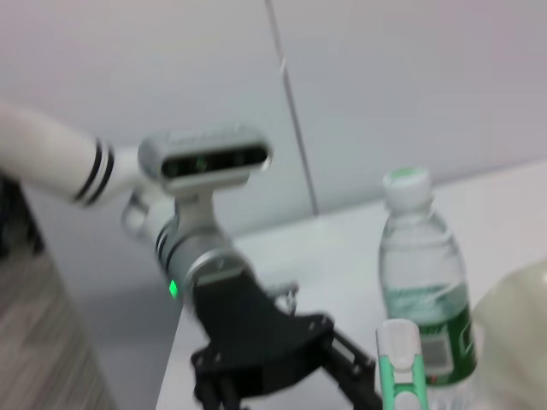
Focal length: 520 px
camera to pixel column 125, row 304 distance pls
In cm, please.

83.2 cm

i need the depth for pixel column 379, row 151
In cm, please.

78.0 cm

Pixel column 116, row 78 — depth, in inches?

28.9 in

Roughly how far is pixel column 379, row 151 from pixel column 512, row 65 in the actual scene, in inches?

8.4 in

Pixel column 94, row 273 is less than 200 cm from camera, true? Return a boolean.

True

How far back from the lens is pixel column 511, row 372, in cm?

35.3 cm

